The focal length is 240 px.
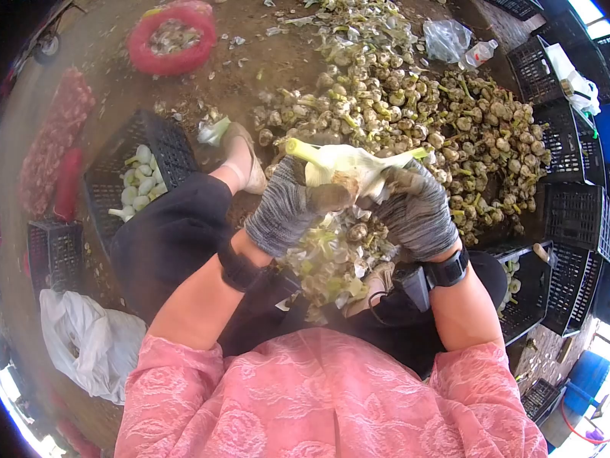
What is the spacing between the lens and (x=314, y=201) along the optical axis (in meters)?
0.202

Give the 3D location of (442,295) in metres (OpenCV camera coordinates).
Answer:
(0.164, 0.079, 0.239)

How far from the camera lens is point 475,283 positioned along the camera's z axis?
225 millimetres

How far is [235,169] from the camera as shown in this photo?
0.503 metres

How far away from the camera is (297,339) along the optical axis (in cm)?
29.4

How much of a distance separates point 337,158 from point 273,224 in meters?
0.087

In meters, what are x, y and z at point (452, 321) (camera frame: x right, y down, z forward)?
(0.187, 0.117, 0.239)

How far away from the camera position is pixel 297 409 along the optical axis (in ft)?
0.567

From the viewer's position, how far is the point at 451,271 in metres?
0.220

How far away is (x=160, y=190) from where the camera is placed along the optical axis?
54.0 cm

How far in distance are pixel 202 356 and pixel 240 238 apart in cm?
16.0

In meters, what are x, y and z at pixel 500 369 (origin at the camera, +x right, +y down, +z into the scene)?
(0.231, 0.166, 0.167)

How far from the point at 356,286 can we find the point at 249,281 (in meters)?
0.365

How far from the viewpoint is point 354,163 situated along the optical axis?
208 mm

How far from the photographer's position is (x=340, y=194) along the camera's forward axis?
190 millimetres

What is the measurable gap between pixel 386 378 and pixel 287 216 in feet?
0.695
